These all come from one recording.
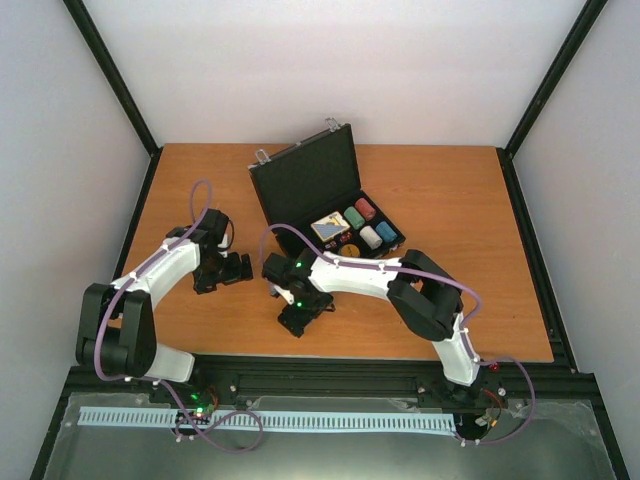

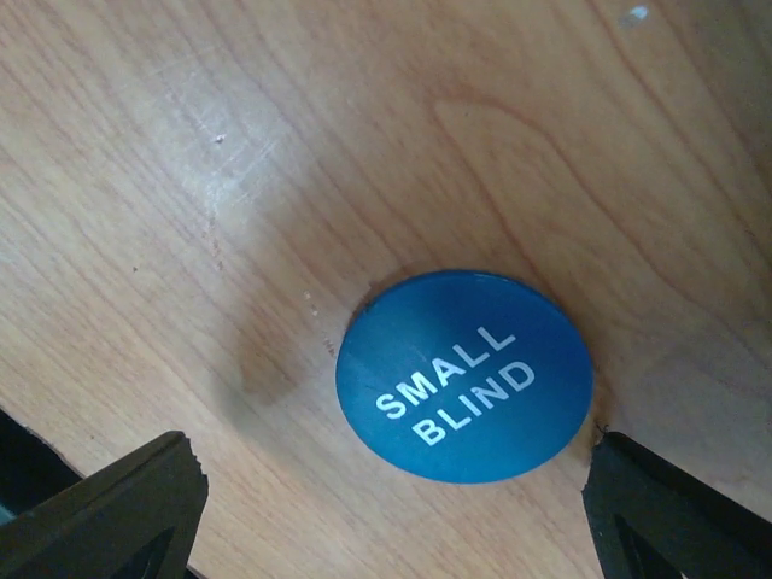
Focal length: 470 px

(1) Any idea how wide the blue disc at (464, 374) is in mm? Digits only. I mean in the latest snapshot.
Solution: 49
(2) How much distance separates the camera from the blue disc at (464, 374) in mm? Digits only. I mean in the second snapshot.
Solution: 90
